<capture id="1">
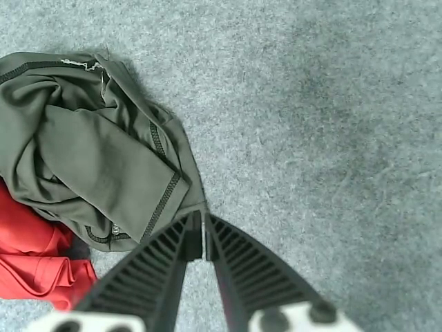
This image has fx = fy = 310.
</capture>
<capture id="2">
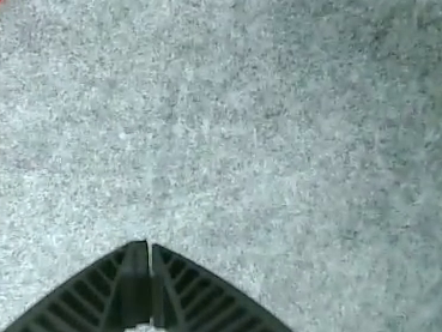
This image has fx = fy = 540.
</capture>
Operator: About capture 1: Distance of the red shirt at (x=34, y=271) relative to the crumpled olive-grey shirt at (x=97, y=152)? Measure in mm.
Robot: I'd say 111 millimetres.
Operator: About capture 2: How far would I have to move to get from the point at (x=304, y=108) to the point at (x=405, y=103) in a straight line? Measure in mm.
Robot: Around 42 millimetres, point to point.
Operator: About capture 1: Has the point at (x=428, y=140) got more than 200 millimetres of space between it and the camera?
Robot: Yes
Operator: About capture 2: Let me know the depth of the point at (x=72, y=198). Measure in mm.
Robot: That's 239 millimetres.
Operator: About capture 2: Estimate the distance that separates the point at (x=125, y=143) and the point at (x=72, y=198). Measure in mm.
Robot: That's roughly 35 millimetres.
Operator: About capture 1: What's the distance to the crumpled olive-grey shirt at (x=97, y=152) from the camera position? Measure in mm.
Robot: Its depth is about 251 millimetres.
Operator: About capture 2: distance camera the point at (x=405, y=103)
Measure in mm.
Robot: 236 millimetres, roughly.
